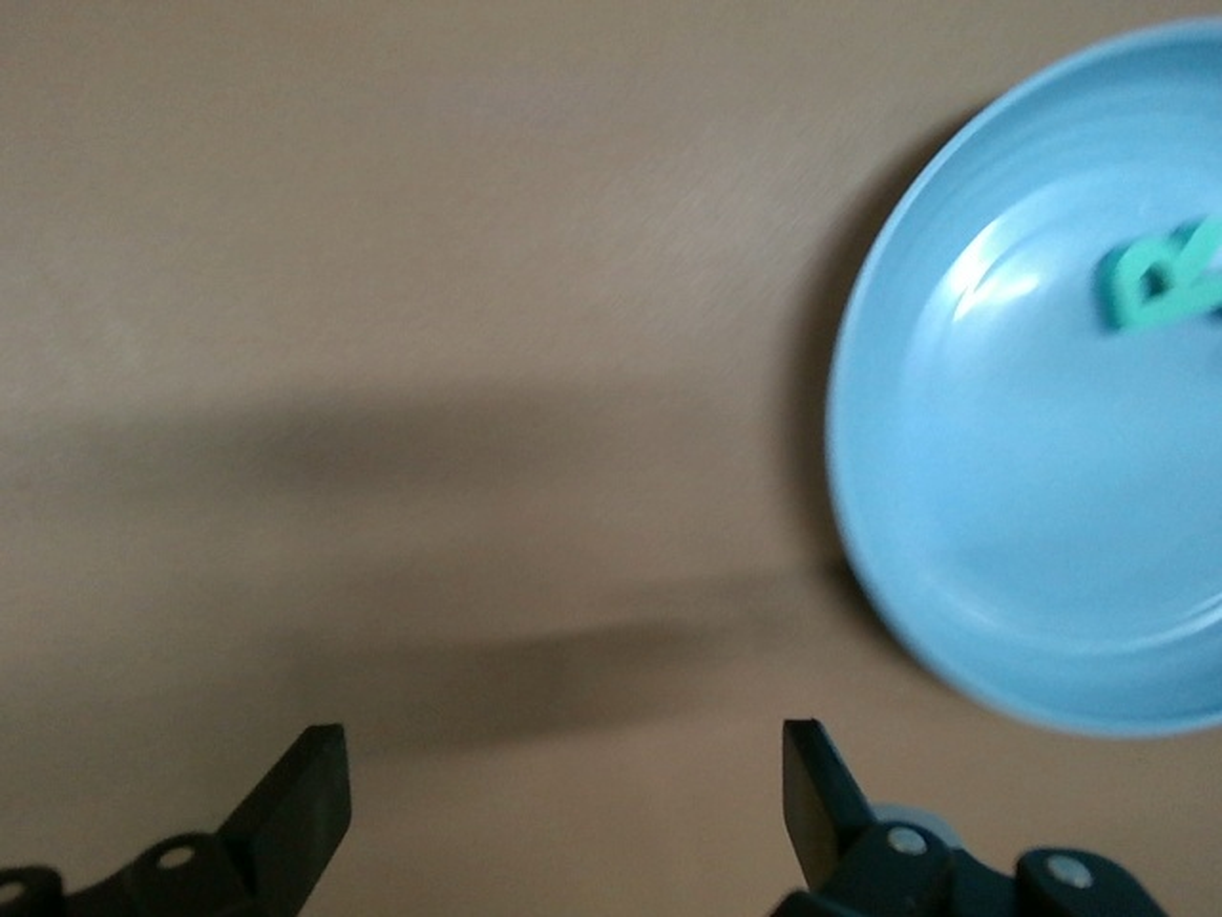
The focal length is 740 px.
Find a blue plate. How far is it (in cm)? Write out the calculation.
Pixel: (1024, 449)
Edges: (1025, 85), (1025, 717)
Size in pixels = 717 − 85 = 632 px
Physical size ≈ 17.7 cm
Distance = focal length × physical size ÷ size in pixels = 740 × 17.7 ÷ 632 = 20.7 cm
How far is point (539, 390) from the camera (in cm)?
22.2
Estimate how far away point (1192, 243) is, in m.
0.213
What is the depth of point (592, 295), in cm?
21.8
